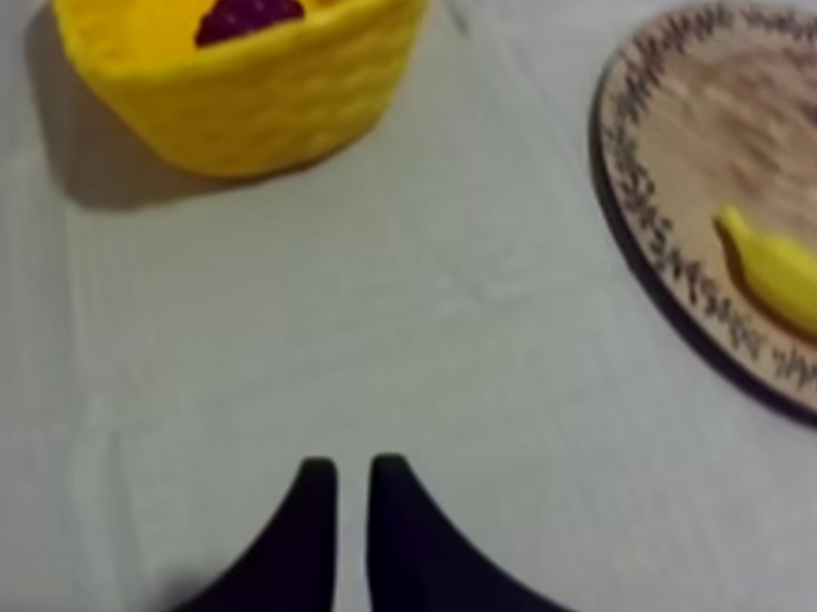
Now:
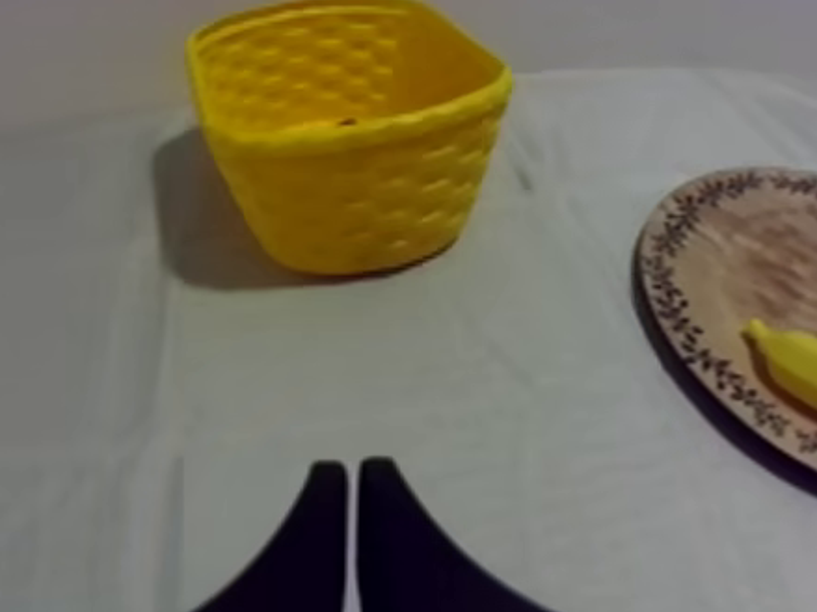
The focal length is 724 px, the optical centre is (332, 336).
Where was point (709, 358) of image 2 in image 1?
[680, 260]
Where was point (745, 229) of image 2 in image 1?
[715, 79]
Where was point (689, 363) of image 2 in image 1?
[658, 270]
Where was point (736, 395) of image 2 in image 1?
[709, 308]
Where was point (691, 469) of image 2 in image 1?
[661, 398]
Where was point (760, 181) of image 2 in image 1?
[730, 17]
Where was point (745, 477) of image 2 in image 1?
[717, 403]
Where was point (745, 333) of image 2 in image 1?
[718, 221]
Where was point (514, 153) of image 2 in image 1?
out of view
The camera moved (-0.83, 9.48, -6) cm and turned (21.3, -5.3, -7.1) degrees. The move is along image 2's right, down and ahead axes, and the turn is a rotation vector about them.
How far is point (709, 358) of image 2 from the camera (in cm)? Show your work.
Same point in image 1: (680, 260)
Lens distortion: too large to triangulate
Estimated depth ≈ 36.9 cm
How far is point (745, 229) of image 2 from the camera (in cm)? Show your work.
Same point in image 1: (715, 79)
Lens distortion: too large to triangulate
Estimated depth ≈ 46.0 cm
